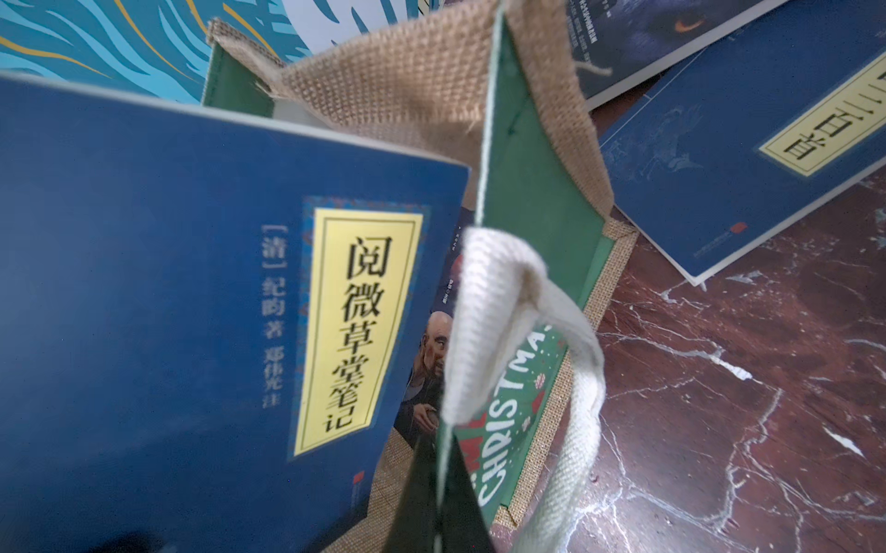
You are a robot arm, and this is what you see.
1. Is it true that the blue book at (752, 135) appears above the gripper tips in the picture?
Yes.
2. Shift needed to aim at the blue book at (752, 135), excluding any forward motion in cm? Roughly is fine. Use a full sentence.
Pointing the fingers straight at the blue book at (752, 135) calls for a shift of 21 centimetres right and 7 centimetres up.
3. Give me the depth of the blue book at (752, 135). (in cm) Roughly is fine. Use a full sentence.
The distance from the camera to the blue book at (752, 135) is 20 centimetres.
